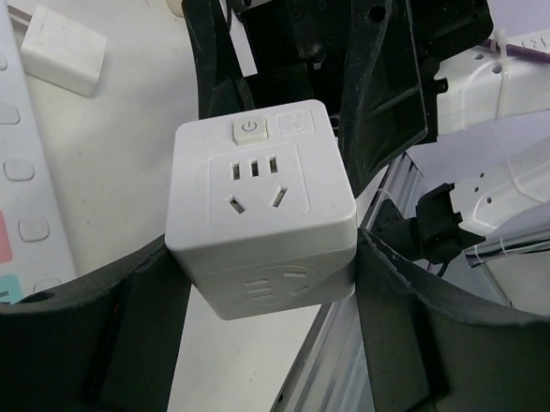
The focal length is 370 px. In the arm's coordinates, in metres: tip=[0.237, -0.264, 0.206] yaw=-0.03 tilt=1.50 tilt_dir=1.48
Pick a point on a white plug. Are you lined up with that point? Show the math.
White plug: at (260, 222)
Where the gripper would land if it went straight down: (105, 319)
Offset right in the image: about -0.027 m, ignoring height (the point only appears right of the landing spot because of the viewpoint)
Offset up in the image: about -0.016 m, ignoring height (the point only appears above the landing spot because of the viewpoint)
Image right, in the arm's axes = (cos(yaw), sin(yaw)) = (cos(-0.03), sin(-0.03)) = (1.000, -0.030)
Image up, in the arm's axes = (-sin(yaw), cos(yaw)) = (0.030, 1.000)
Move = offset right * image right + offset up * image up = -0.027 * (1.000, -0.030) + (-0.016) * (0.030, 1.000) = (-0.027, -0.015) m
Target = tip + move = (0.237, -0.264) + (-0.027, -0.015) = (0.210, -0.279) m
Length of the move = sqrt((-0.027)^2 + (-0.015)^2) = 0.031 m
Lined up (within 0.02 m)? 0.031 >= 0.02, so no
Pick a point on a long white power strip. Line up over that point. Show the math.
Long white power strip: at (32, 259)
Where the gripper would land if it went straight down: (105, 319)
Offset right in the image: about -0.062 m
Offset up in the image: about 0.019 m
Image right, in the arm's axes = (cos(yaw), sin(yaw)) = (cos(-0.03), sin(-0.03)) = (1.000, -0.030)
Image up, in the arm's axes = (-sin(yaw), cos(yaw)) = (0.030, 1.000)
Move = offset right * image right + offset up * image up = -0.062 * (1.000, -0.030) + 0.019 * (0.030, 1.000) = (-0.061, 0.021) m
Target = tip + move = (0.237, -0.264) + (-0.061, 0.021) = (0.176, -0.243) m
Length of the move = sqrt((-0.061)^2 + 0.021^2) = 0.065 m
Already lined up (within 0.02 m)? 0.065 >= 0.02, so no
